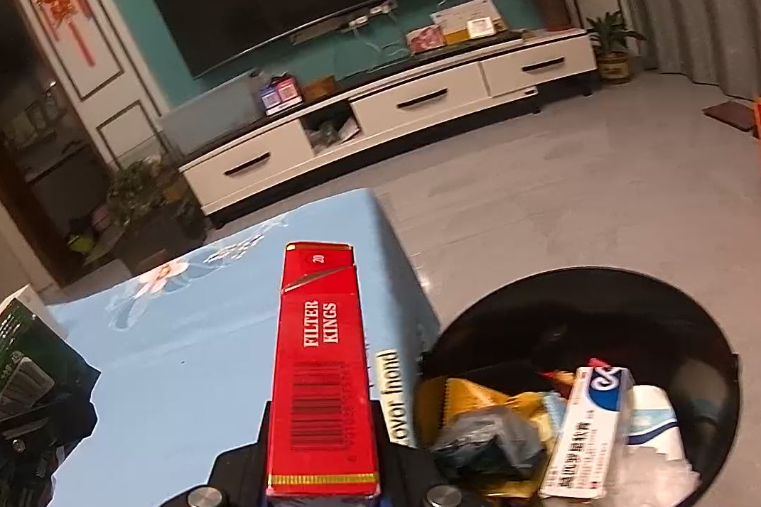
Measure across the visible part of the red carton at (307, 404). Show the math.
Actual size: about 2.2 cm
Edge pixels: (271, 404), (369, 404)
Size in pixels = 369 - 271 = 98 px
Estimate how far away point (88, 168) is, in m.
3.411
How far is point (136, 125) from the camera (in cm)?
205.0
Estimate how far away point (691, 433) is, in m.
0.239
